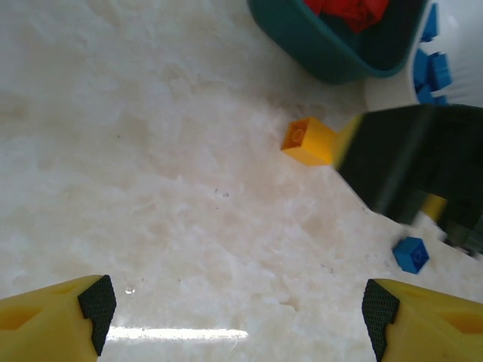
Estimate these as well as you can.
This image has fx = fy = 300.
[request] Lateral offset direction of the small blue brick at pixel (410, 253) relative to the TCP: left or right?
[reply] Right, I think.
[request] Shift needed to aim at the dark teal tray at pixel (339, 56), excluding any forward motion?
[reply] Move 8.6 cm to the right and 5.9 cm up to align with the dark teal tray at pixel (339, 56).
[request] 11 cm forward along the gripper axis — would that still leave it short of the dark teal tray at pixel (339, 56)? Yes or no?
[reply] Yes
[request] I need the approach-axis distance from the fingertips to the small blue brick at pixel (410, 253).
[reply] Still 20.8 cm.
